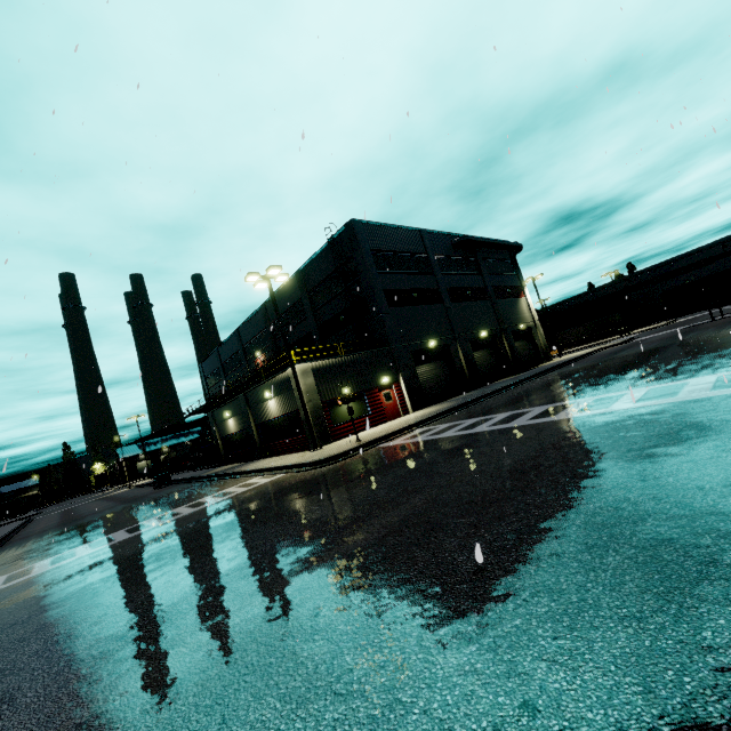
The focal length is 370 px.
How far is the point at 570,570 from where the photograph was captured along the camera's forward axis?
10.6ft

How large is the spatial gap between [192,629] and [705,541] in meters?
5.26

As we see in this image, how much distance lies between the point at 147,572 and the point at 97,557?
14.7 feet

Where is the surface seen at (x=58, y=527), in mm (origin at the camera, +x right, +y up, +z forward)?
(-20177, -10633, 24047)

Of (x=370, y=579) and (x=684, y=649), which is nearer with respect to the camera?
(x=684, y=649)

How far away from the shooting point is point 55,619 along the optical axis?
608 cm

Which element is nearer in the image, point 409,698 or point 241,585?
point 409,698

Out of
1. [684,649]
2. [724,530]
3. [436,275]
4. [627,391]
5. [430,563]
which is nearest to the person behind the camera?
[684,649]

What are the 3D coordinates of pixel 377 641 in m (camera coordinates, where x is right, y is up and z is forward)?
(0.10, -2.32, 3.07)

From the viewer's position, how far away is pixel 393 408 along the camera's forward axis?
2509 cm

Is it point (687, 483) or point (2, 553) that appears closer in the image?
point (687, 483)

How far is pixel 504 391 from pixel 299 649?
21979 millimetres

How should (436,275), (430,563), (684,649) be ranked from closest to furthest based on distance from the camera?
(684,649) → (430,563) → (436,275)

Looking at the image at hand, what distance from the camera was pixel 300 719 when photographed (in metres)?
2.51

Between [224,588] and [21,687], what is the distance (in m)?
2.23

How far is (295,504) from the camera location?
927 cm

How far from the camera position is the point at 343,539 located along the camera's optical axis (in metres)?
5.71

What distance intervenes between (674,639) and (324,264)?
3052cm

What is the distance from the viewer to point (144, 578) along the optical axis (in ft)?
22.5

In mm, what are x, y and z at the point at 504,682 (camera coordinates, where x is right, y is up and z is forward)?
(877, -2004, 2311)

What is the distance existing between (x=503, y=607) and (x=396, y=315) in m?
25.4

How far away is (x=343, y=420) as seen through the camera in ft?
73.0

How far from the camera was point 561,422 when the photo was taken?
937 cm
